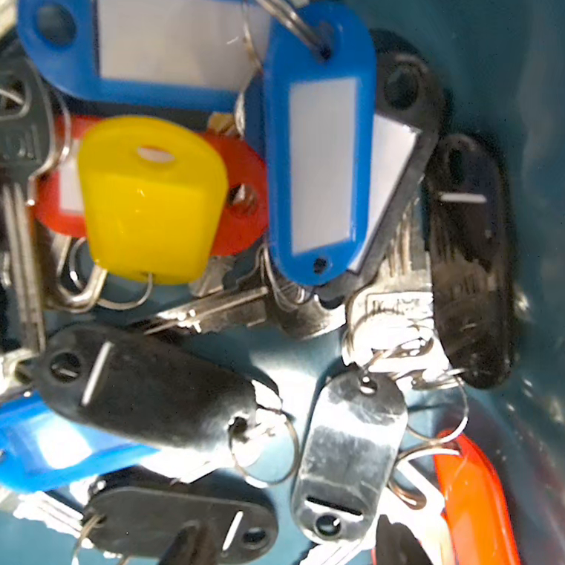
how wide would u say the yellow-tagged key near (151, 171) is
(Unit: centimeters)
2.2
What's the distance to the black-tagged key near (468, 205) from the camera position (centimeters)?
9.4
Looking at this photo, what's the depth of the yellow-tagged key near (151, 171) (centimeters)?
7.7
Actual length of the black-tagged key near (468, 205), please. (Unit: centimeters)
4.7
